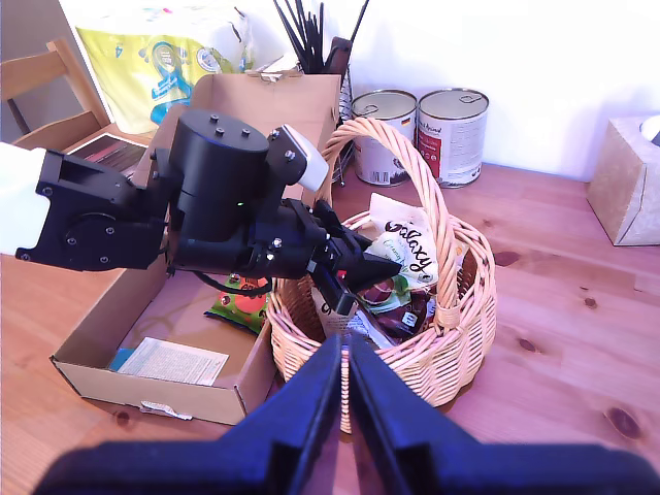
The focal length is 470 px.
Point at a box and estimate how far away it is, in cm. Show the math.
Position in the image: (624, 188)
Edges: (623, 118), (623, 244)
Apparent span = 244 - 118 = 126 px
Real span: about 15.7 cm
Depth = focal length * real span / apparent span = 470 * 15.7 / 126 = 58.6 cm
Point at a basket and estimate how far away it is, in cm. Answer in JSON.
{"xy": [438, 361], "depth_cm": 36.8}
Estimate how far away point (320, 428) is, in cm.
8.7
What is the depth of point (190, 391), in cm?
41.8
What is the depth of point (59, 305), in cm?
60.1
